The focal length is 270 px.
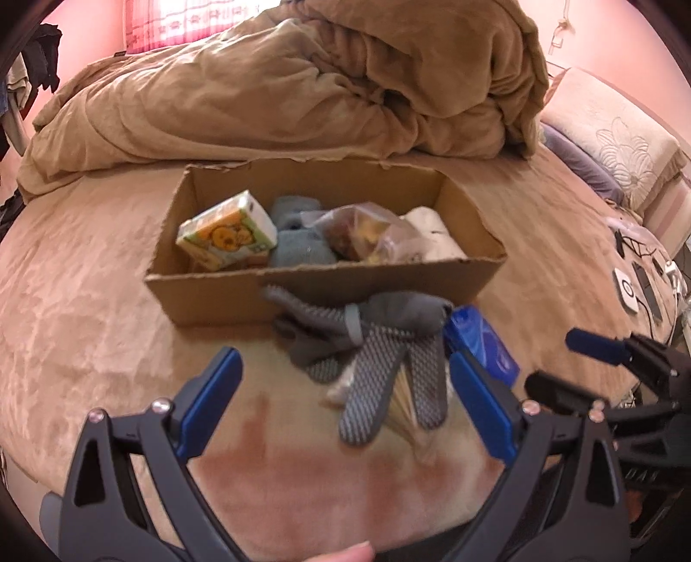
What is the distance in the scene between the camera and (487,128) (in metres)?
0.398

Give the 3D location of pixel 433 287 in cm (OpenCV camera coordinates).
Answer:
(6.4, 0.6, 18.1)

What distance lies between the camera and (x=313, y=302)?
0.543ft

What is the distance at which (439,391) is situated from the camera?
14.3 centimetres

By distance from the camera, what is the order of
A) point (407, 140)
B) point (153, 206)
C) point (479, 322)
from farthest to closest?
point (407, 140)
point (153, 206)
point (479, 322)

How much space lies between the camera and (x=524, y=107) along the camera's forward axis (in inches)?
13.75

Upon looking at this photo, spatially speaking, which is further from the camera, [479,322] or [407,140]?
[407,140]

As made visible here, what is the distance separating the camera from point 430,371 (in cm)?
14.7

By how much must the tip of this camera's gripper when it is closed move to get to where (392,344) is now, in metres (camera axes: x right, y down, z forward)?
(0.029, 0.003, 0.021)

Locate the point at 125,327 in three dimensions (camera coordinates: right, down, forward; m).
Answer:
(-0.181, 0.040, 0.163)

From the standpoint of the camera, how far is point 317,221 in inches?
7.56

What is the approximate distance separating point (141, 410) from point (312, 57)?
45.2 cm

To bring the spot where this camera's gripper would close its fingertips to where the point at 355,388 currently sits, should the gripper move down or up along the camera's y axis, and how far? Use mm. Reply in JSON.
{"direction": "down", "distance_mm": 22}

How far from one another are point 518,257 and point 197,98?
0.480 metres

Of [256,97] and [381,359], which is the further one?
[256,97]

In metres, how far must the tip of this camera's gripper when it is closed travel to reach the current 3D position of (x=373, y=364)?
0.025

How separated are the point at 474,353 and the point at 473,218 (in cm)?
12.1

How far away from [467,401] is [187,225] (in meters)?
0.204

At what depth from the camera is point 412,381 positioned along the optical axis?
0.146m

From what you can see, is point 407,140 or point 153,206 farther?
point 407,140

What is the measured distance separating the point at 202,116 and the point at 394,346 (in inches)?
14.63

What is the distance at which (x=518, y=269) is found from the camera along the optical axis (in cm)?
26.7

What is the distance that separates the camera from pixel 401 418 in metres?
0.149

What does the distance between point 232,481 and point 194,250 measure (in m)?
0.164

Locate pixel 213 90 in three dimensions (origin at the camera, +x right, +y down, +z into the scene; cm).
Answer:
(-17.8, -26.0, 26.2)

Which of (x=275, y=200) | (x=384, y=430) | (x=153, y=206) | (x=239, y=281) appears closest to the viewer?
(x=239, y=281)

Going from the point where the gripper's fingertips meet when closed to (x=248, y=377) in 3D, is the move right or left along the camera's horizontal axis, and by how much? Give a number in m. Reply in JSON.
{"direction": "left", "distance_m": 0.065}
